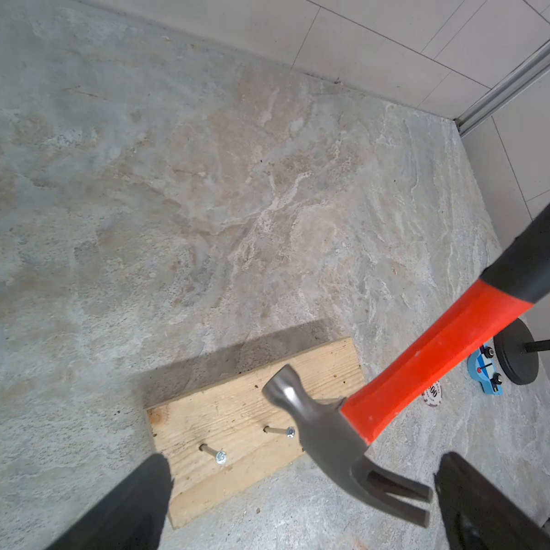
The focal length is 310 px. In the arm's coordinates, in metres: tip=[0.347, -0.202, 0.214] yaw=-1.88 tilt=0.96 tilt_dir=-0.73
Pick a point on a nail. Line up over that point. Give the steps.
Nail: at (218, 455)
Going straight down, the gripper lands at: (193, 437)
Offset right in the image: about 0.013 m
Offset up in the image: about -0.009 m
Image right, in the arm's axes = (cos(yaw), sin(yaw)) = (cos(-1.88), sin(-1.88)) = (-0.304, -0.953)
Image up, in the arm's axes = (-sin(yaw), cos(yaw)) = (0.953, -0.304)
Move = offset right * image right + offset up * image up = 0.013 * (-0.304, -0.953) + (-0.009) * (0.953, -0.304) = (-0.013, -0.010) m
Goal = tip + move = (0.347, -0.202) + (-0.013, -0.010) = (0.334, -0.212) m
Distance to move = sqrt((-0.013)^2 + (-0.010)^2) = 0.016 m
Lined up to begin with (within 0.02 m)? 0.016 < 0.02, so yes
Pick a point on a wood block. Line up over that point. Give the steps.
Wood block: at (222, 417)
Going straight down, the gripper lands at: (193, 437)
Offset right in the image: about 0.019 m
Offset up in the image: about 0.013 m
Image right, in the arm's axes = (cos(yaw), sin(yaw)) = (cos(-1.88), sin(-1.88)) = (-0.304, -0.953)
Image up, in the arm's axes = (-sin(yaw), cos(yaw)) = (0.953, -0.304)
Move = offset right * image right + offset up * image up = 0.019 * (-0.304, -0.953) + 0.013 * (0.953, -0.304) = (0.007, -0.022) m
Goal = tip + move = (0.347, -0.202) + (0.007, -0.022) = (0.354, -0.224) m
Distance to move = sqrt(0.007^2 + (-0.022)^2) = 0.023 m
Lined up to begin with (within 0.02 m)? 0.023 >= 0.02, so no
